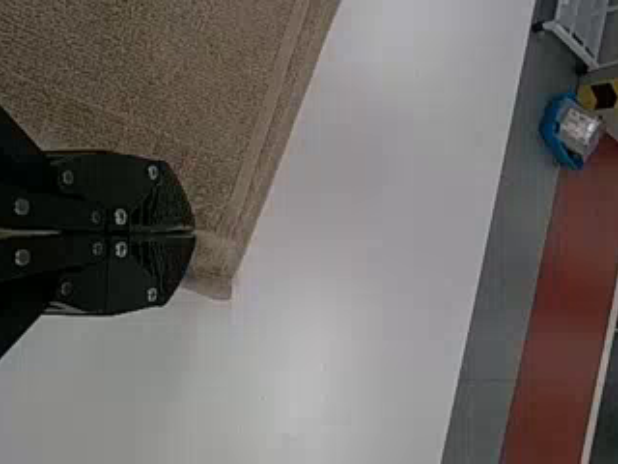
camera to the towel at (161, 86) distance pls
210 mm.
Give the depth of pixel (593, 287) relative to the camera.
2146 mm.
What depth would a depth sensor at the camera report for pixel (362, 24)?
278 mm.
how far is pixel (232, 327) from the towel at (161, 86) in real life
137 mm.
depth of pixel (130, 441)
227 mm.
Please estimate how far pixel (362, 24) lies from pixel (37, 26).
186 mm.
